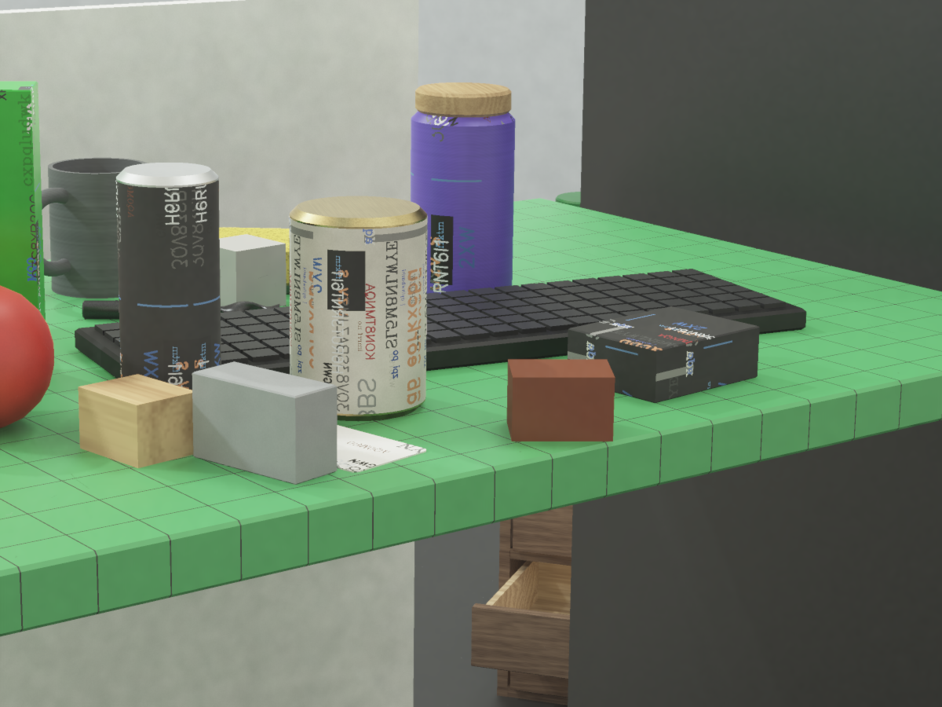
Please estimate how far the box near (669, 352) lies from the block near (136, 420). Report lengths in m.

Roughly 0.31 m

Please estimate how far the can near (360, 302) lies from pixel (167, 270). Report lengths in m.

Roughly 0.10 m

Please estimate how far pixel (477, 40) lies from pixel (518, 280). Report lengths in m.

Roughly 2.65 m

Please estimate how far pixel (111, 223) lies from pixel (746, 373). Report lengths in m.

Roughly 0.44 m

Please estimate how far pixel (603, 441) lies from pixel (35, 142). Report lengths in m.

Roughly 0.36 m

